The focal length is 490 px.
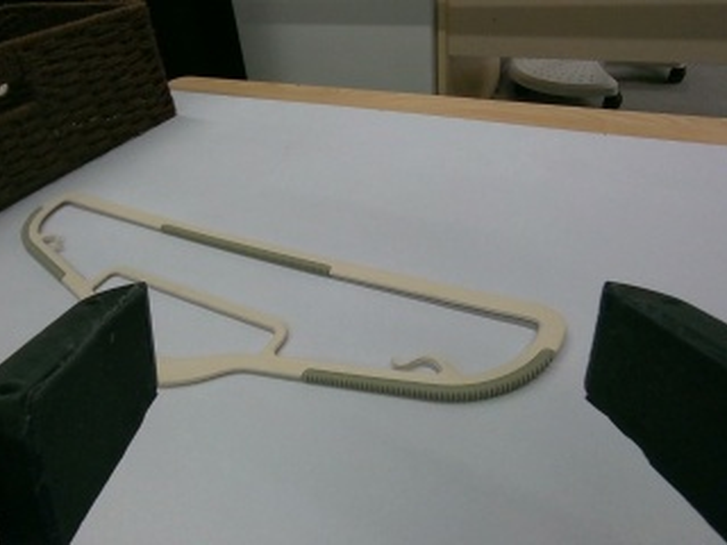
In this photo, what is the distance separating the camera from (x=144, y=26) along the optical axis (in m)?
0.48

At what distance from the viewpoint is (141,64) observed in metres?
0.49

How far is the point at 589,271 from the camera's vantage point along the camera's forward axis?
28.5 centimetres

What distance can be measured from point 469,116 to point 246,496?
1.369ft

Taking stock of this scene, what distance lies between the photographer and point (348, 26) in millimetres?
1533

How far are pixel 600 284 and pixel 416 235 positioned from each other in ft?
0.36

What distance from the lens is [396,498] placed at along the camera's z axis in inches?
7.69

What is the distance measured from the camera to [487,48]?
1435mm

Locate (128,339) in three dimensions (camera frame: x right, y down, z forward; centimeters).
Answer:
(-4.0, 1.1, 8.0)

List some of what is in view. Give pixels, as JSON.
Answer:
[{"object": "flat hanger", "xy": [301, 307]}]

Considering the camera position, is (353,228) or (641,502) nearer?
(641,502)

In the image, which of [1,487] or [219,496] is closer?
[1,487]

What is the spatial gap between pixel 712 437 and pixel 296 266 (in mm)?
255

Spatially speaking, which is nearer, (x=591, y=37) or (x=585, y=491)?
(x=585, y=491)

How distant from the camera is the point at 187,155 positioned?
0.46m

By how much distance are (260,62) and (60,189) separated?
1494 mm

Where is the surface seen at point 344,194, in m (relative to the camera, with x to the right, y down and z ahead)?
(-0.015, -0.060, 0.376)

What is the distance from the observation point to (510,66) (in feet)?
6.18
